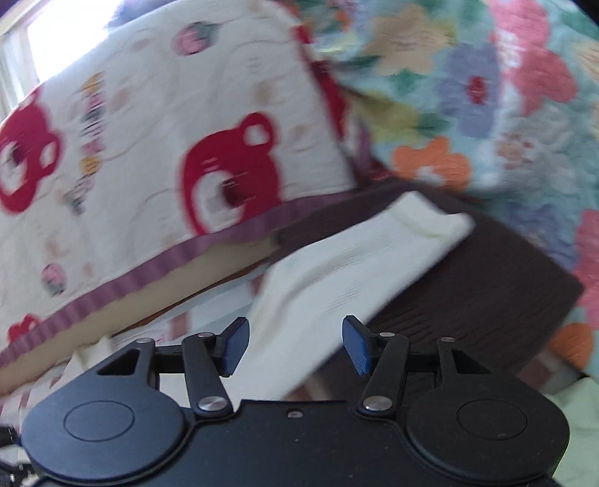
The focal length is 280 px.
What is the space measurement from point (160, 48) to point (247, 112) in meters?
0.222

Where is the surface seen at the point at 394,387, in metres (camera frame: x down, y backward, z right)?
(0.033, -0.061, 0.024)

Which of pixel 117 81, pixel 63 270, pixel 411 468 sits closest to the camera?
pixel 411 468

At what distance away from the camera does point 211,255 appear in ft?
1.657

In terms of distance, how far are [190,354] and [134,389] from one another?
0.083 feet

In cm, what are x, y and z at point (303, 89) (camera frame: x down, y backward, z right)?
(-29.4, -42.2, 0.8)

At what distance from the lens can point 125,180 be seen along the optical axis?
16.26 inches

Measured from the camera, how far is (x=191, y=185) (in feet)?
1.437

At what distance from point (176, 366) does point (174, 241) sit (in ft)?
1.397

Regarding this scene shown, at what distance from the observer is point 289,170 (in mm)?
469

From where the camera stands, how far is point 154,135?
15.72 inches

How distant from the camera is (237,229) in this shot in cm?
48.1

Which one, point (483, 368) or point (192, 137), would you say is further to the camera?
point (192, 137)

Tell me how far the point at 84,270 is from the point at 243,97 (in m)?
0.450

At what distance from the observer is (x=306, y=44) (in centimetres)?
38.9

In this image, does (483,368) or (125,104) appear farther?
(125,104)

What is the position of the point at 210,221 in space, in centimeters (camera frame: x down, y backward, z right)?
(-6.4, -46.7, -15.5)

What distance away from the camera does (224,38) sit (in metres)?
0.361

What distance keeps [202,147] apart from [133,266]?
25.4 cm

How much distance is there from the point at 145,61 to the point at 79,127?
172 mm

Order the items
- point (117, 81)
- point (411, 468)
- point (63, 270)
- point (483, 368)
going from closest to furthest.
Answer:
point (411, 468) < point (483, 368) < point (117, 81) < point (63, 270)

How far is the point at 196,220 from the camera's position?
1.510 ft
